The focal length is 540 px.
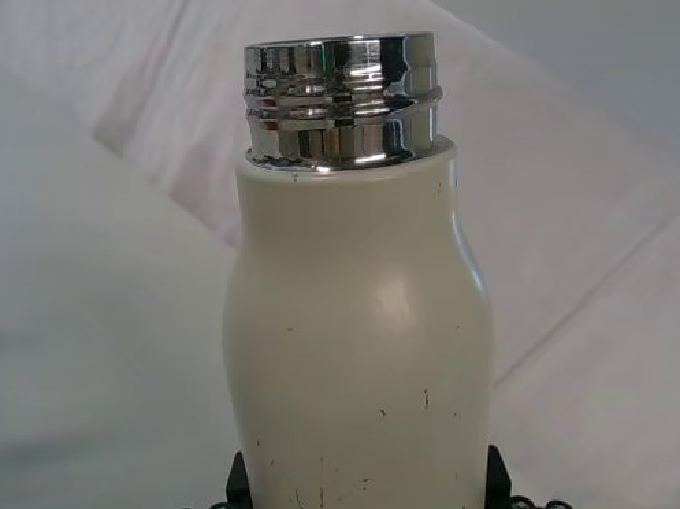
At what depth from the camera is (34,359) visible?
1.004 feet

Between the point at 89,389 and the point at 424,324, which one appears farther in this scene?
the point at 89,389

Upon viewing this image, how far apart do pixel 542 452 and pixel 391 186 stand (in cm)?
50.8

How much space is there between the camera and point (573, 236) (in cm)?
49.3

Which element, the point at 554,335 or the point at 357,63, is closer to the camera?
the point at 357,63

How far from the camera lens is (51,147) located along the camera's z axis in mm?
558

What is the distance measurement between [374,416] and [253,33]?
56.4 centimetres

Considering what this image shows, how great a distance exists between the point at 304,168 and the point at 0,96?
637 millimetres

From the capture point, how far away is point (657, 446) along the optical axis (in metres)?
0.487

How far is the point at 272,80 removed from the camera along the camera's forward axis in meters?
0.107

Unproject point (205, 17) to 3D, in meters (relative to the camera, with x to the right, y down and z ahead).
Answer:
(-0.149, -0.264, 0.618)

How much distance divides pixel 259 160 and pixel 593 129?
1.471 ft

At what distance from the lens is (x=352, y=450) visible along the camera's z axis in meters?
0.120

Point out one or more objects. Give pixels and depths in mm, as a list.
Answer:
- thermos [361, 366]: 112 mm

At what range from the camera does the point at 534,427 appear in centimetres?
52.4

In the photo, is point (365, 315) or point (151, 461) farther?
point (151, 461)

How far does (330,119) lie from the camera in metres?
0.104

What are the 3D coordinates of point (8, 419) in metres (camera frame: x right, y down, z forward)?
(-0.165, 0.082, 0.264)
